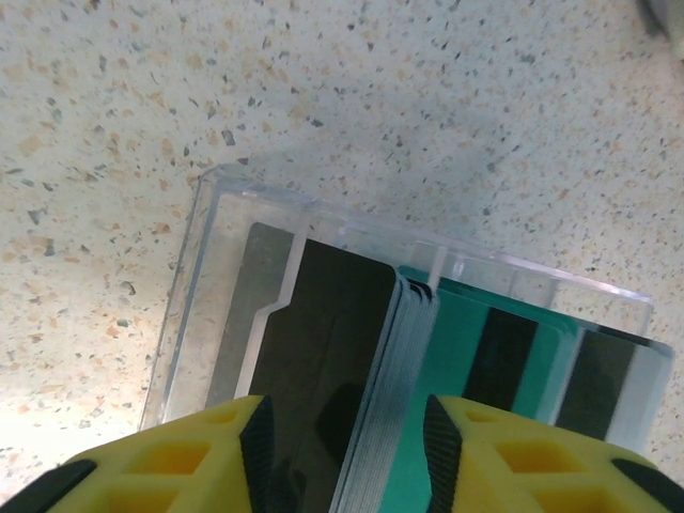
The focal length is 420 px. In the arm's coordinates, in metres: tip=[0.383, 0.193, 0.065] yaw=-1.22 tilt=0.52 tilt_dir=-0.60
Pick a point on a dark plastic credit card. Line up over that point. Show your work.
Dark plastic credit card: pixel (321, 342)
Going straight down, the gripper lands at: (345, 411)
Gap right in the picture ≈ -0.004 m
Gap up in the picture ≈ 0.015 m
Picture right, in the arm's axes = (cos(yaw), sin(yaw)) = (cos(-1.22), sin(-1.22)) = (0.344, -0.939)
Picture up, in the arm's axes = (-sin(yaw), cos(yaw)) = (0.939, 0.344)
Move = gap right × picture right + gap up × picture up = -0.004 × (0.344, -0.939) + 0.015 × (0.939, 0.344) = (0.013, 0.009) m
Target = tip + move = (0.383, 0.193) + (0.013, 0.009) = (0.396, 0.202) m
Distance to move = √(0.013² + 0.009²) = 0.016 m
Lined up already (within 0.02 m)? 0.016 < 0.02, so yes
